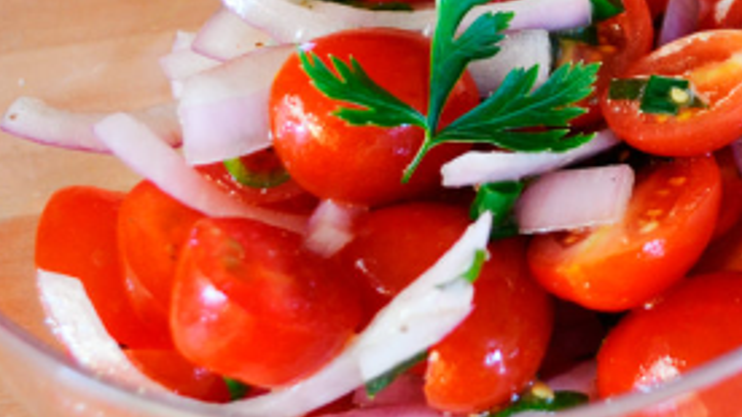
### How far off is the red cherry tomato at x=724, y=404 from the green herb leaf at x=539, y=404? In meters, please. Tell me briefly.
Roughly 0.035 metres in a straight line.

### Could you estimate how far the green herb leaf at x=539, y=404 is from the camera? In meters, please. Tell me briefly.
0.260 metres, roughly.

